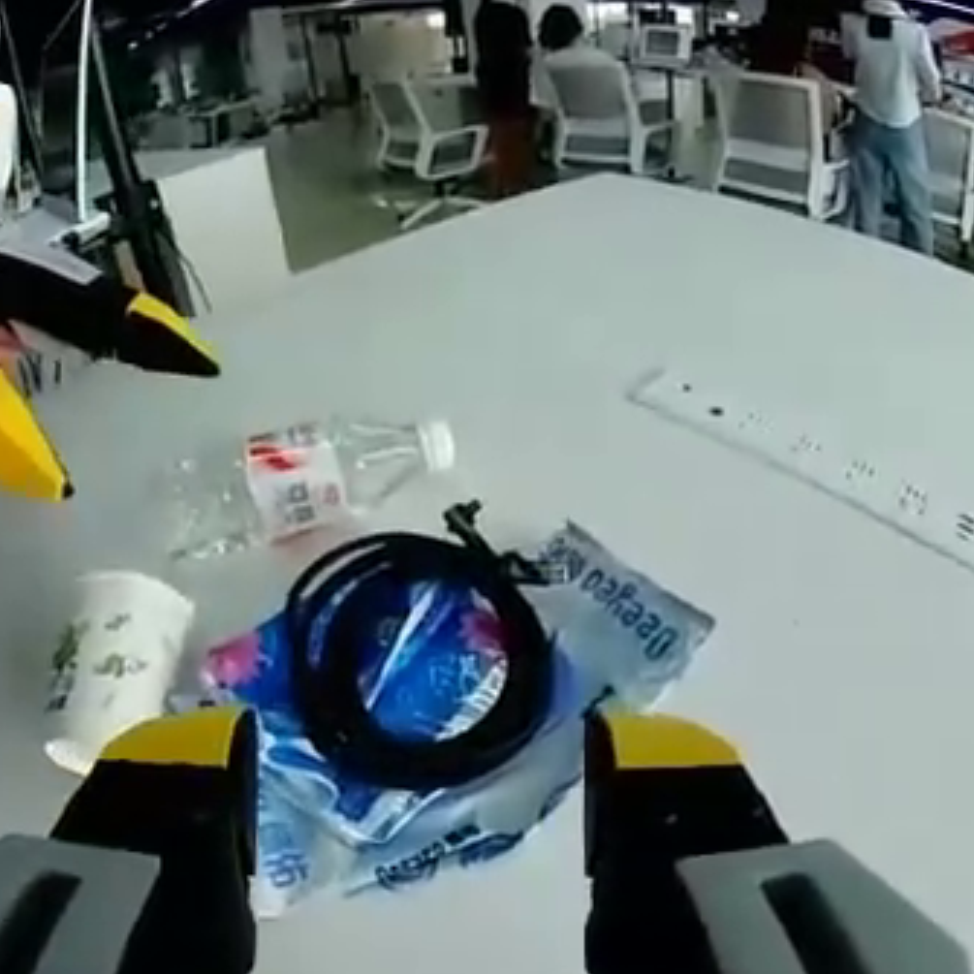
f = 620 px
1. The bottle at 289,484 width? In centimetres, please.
5.6 centimetres
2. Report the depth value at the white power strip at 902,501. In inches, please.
11.4 inches
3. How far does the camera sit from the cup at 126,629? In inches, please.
9.1 inches
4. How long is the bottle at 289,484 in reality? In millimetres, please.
169 millimetres
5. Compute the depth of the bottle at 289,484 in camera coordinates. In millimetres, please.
319 millimetres
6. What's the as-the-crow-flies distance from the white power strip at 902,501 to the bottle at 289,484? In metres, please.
0.370 metres
